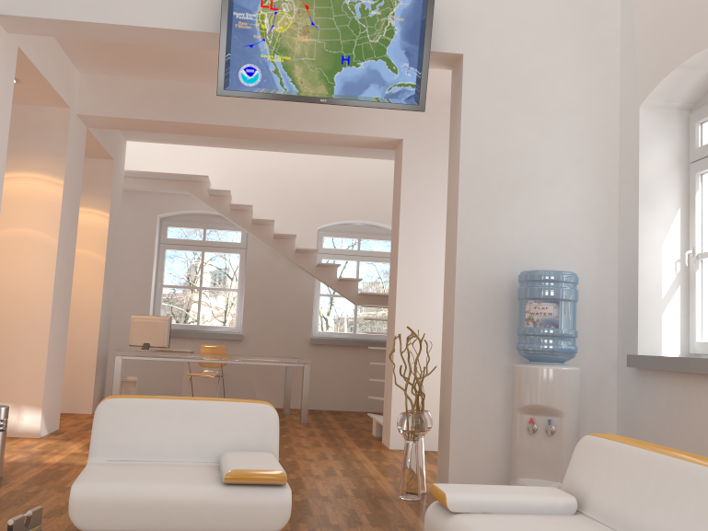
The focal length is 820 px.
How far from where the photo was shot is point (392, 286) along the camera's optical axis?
8.13 m

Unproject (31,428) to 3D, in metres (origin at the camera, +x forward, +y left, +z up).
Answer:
(7.21, 2.84, -1.43)

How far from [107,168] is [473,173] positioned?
5.63 metres

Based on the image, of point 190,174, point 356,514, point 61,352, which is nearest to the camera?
point 356,514

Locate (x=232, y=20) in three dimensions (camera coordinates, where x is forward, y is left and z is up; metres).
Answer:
(5.24, 0.79, 1.59)

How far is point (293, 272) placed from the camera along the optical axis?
11.7 metres

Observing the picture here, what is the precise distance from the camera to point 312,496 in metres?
5.23

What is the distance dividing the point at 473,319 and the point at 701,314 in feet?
4.64

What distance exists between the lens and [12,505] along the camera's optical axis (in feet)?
14.8

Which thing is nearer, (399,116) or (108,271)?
(399,116)

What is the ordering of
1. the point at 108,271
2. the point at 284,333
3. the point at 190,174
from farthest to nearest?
the point at 284,333 > the point at 190,174 > the point at 108,271

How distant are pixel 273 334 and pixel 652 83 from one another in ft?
24.4

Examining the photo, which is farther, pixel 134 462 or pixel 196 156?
pixel 196 156

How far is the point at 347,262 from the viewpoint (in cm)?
1395

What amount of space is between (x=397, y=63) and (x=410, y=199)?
269cm

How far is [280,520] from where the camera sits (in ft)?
11.4

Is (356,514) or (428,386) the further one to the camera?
(428,386)

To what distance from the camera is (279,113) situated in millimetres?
7900

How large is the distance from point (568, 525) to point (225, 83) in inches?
139

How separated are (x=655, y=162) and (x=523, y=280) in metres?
1.19

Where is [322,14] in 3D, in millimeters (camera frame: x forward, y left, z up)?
(5285, 205, 1644)

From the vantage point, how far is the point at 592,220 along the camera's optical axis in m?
5.58

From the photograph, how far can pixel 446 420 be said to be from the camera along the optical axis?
5.46m
